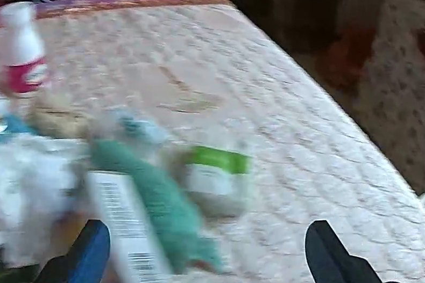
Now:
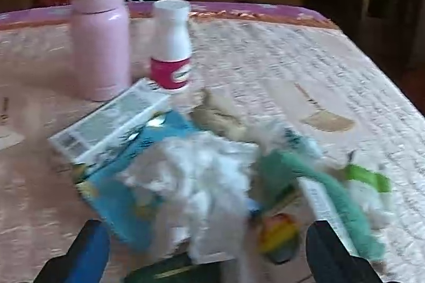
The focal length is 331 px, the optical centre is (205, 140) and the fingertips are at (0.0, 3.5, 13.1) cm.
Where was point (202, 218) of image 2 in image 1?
[17, 222]
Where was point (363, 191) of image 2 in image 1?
[210, 175]
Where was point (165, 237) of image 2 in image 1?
out of view
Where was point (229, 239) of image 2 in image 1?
[42, 240]
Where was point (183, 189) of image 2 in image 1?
out of view
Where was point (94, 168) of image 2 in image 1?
out of view
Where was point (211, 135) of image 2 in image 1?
[32, 136]
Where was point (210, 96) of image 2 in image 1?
[46, 95]
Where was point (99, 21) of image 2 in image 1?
out of view
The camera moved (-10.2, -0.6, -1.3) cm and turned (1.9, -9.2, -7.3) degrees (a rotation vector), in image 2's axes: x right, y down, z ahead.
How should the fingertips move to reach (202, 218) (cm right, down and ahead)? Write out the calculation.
Same point in image 1: (17, 222)
Lens distortion: too large to triangulate
Depth by eye ≈ 21.8 cm
Right of the camera ≈ -0.2 cm
Down from the camera ≈ 5.3 cm
Offset = (right, down, depth) − fingertips = (-0.2, 5.3, 21.8) − (0.0, 3.5, 13.1) = (-0.2, 1.8, 8.7) cm
Between the fingers? no
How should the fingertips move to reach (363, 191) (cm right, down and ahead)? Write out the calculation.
Same point in image 1: (210, 175)
Lens distortion: too large to triangulate
Depth by eye ≈ 27.0 cm
Right of the camera ≈ 14.2 cm
Down from the camera ≈ 4.6 cm
Offset = (right, down, depth) − fingertips = (14.2, 4.6, 27.0) − (0.0, 3.5, 13.1) = (14.2, 1.1, 13.9) cm
Between the fingers? no
